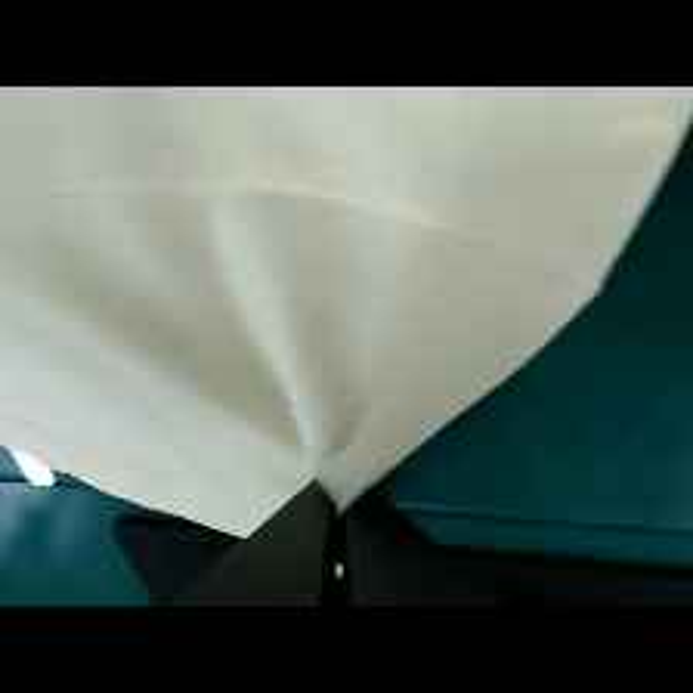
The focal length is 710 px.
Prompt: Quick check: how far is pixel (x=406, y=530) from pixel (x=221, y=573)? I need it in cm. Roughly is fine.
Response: roughly 4 cm

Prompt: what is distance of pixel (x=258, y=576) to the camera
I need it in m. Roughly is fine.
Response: I'd say 0.11 m.

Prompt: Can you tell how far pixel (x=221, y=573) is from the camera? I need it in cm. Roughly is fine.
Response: 11 cm from the camera.

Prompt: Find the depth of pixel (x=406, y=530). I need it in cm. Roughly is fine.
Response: Depth: 13 cm.

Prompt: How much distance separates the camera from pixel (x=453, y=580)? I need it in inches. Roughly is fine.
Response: 4 in or so.

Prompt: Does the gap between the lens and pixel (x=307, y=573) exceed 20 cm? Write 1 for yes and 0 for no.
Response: 0

